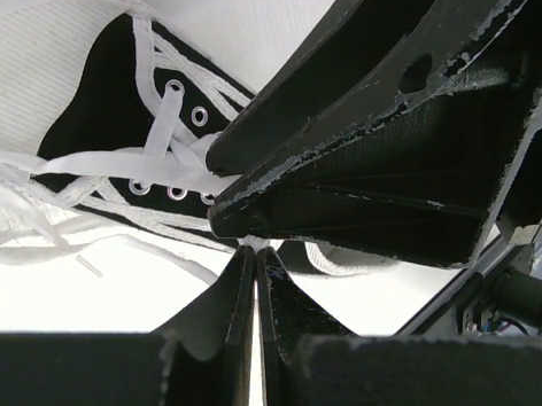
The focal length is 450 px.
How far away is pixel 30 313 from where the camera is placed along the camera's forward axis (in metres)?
0.215

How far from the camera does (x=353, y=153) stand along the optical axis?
0.123 metres

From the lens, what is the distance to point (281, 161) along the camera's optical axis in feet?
0.409

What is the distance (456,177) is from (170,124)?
4.40 inches

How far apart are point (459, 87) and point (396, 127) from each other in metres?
0.021

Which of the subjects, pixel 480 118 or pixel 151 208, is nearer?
pixel 480 118

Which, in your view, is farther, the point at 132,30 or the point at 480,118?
the point at 132,30

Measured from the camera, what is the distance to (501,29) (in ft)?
0.280

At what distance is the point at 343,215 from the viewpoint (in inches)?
5.53

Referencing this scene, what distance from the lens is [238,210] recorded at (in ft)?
0.454

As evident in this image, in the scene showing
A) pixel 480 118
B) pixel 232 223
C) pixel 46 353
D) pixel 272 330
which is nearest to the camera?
pixel 46 353

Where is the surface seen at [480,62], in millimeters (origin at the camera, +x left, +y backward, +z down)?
(-44, -94, -29)

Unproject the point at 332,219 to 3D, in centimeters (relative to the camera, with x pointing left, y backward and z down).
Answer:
(-1.9, -14.2, 0.5)

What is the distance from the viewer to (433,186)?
4.91 inches

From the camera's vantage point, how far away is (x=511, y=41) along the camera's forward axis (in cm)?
9.4

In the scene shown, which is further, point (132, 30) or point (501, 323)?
point (501, 323)

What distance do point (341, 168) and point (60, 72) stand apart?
109 millimetres

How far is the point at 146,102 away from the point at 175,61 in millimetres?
22

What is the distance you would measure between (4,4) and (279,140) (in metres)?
0.102

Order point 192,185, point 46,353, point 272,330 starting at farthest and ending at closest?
point 192,185
point 272,330
point 46,353

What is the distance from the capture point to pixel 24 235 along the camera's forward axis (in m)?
0.203

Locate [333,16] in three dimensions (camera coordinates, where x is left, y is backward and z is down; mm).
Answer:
(-19, -135, -56)

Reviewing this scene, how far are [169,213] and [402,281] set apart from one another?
1.057ft
